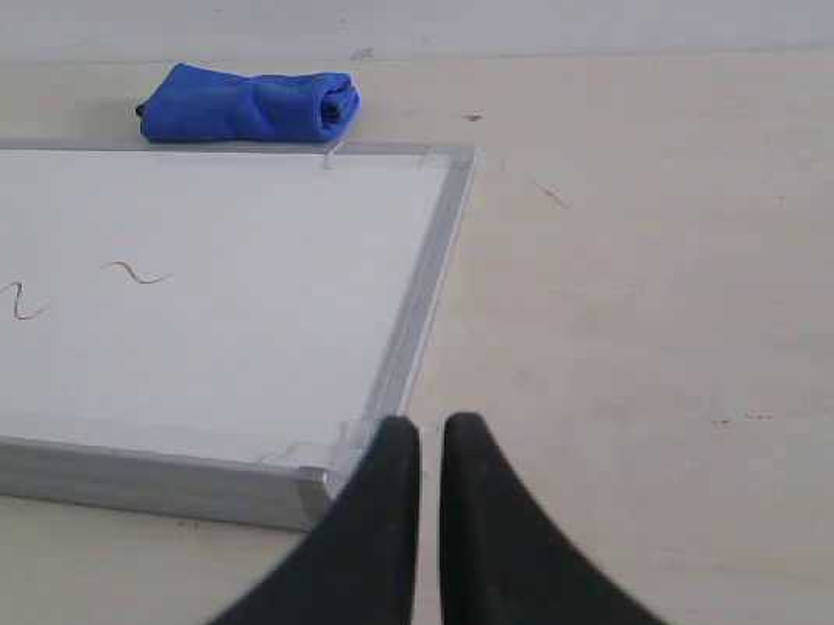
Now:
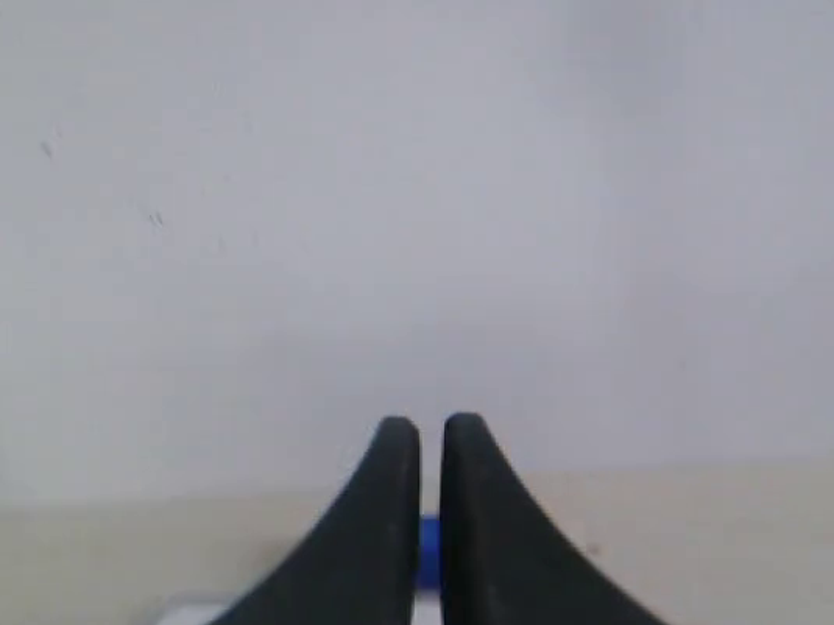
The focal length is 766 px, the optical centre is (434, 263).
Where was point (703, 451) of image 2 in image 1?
[600, 40]
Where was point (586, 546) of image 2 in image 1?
[456, 126]
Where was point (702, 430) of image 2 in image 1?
[603, 14]
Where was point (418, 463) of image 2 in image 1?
on the gripper
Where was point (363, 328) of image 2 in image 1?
out of view
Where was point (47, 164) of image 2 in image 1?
out of view
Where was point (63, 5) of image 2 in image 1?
out of view
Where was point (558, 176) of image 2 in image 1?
out of view
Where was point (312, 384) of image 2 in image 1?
out of view
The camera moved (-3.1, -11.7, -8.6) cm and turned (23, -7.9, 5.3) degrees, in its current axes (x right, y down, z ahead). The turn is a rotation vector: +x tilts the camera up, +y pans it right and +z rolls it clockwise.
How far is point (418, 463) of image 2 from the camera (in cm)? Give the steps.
In image 1: it moves with the camera, so can't triangulate
Estimated depth ≈ 9.8 cm
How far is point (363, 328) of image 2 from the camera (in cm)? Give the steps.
In image 1: out of view, so can't triangulate
Estimated depth ≈ 75.3 cm
